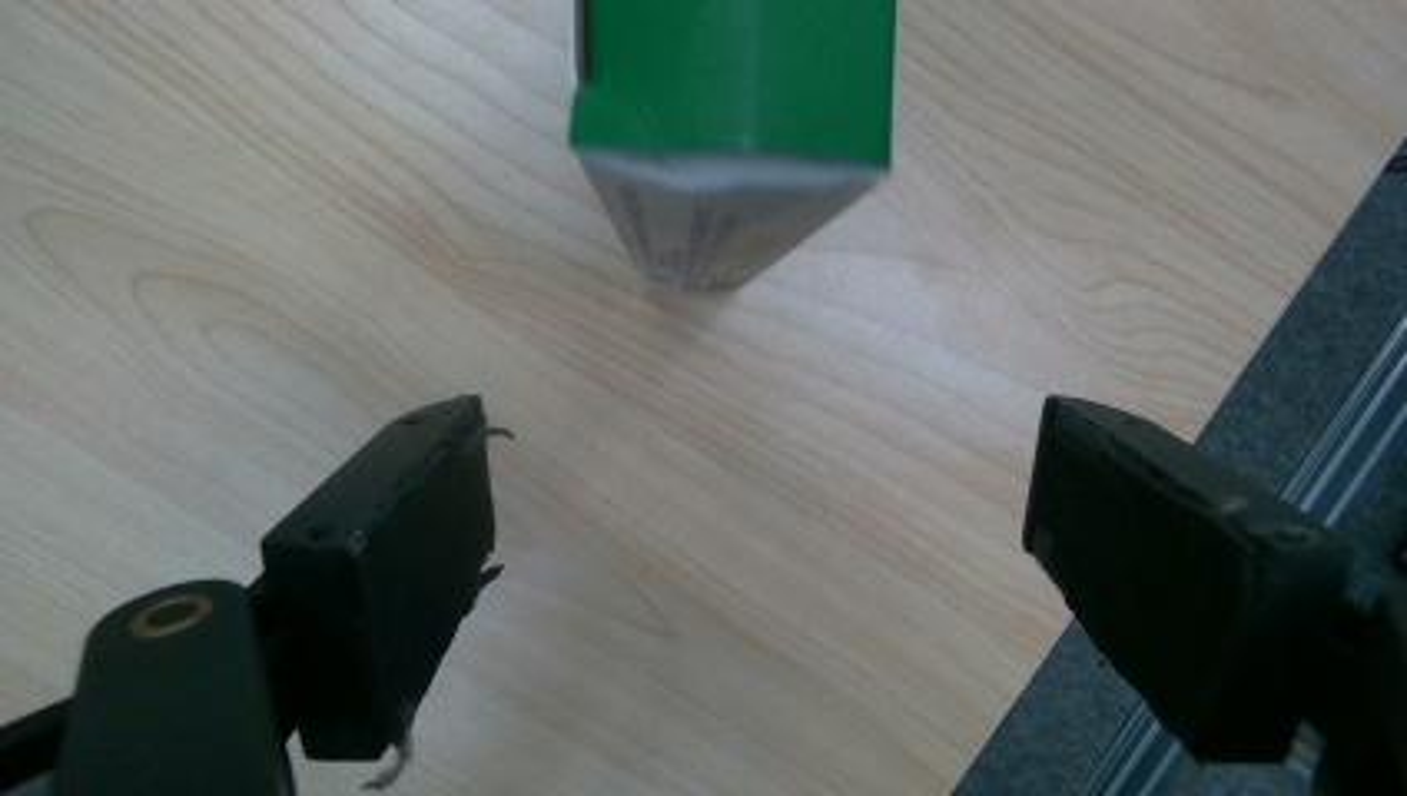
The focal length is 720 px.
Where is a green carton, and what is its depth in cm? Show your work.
Position in the image: (735, 91)
Edges: (572, 144), (887, 144)
Span in the image = 887 - 572 = 315 px
Physical span: about 2.6 cm
Depth = focal length * physical span / span in the image = 720 * 2.6 / 315 = 5.9 cm
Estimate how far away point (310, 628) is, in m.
0.066
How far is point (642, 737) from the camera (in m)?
0.211
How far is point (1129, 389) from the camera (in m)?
0.214
